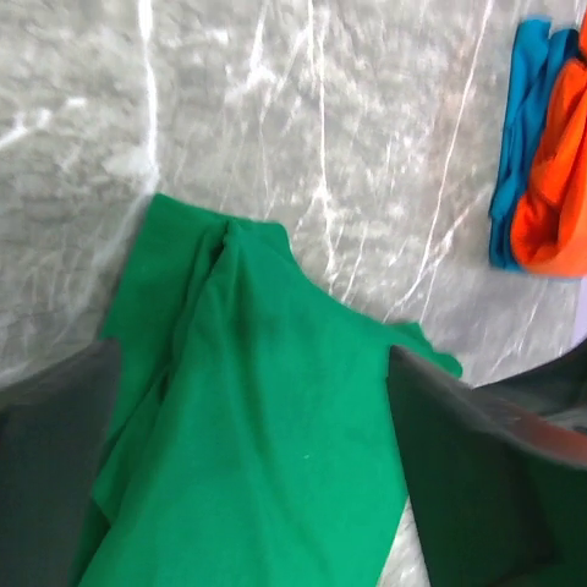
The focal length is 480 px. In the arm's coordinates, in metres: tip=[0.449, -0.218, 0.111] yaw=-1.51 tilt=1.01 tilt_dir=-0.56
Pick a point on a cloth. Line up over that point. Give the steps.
Cloth: pixel (539, 55)
Where the gripper would land: (143, 322)
Offset right in the image ≈ 0.363 m
Offset up in the image ≈ 0.194 m
Image right, in the arm's axes = (cos(yaw), sin(yaw)) = (cos(-1.51), sin(-1.51)) = (0.061, -0.998)
Image up, in the arm's axes = (-sin(yaw), cos(yaw)) = (0.998, 0.061)
Move = offset right × image right + offset up × image up = 0.363 × (0.061, -0.998) + 0.194 × (0.998, 0.061) = (0.216, -0.350) m
Target = tip + move = (0.449, -0.218) + (0.216, -0.350) = (0.665, -0.568) m
Length of the move = √(0.216² + (-0.350)²) = 0.411 m
Lined up before moving (within 0.02 m)? 0.411 ≥ 0.02, so no
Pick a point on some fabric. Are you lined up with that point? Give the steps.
Fabric: pixel (561, 232)
Where the gripper would land: (143, 322)
Offset right in the image ≈ 0.341 m
Offset up in the image ≈ 0.042 m
Image right, in the arm's axes = (cos(yaw), sin(yaw)) = (cos(-1.51), sin(-1.51)) = (0.061, -0.998)
Image up, in the arm's axes = (-sin(yaw), cos(yaw)) = (0.998, 0.061)
Move = offset right × image right + offset up × image up = 0.341 × (0.061, -0.998) + 0.042 × (0.998, 0.061) = (0.063, -0.338) m
Target = tip + move = (0.449, -0.218) + (0.063, -0.338) = (0.512, -0.556) m
Length of the move = √(0.063² + (-0.338)²) = 0.344 m
Lined up (within 0.02 m)? 0.344 ≥ 0.02, so no
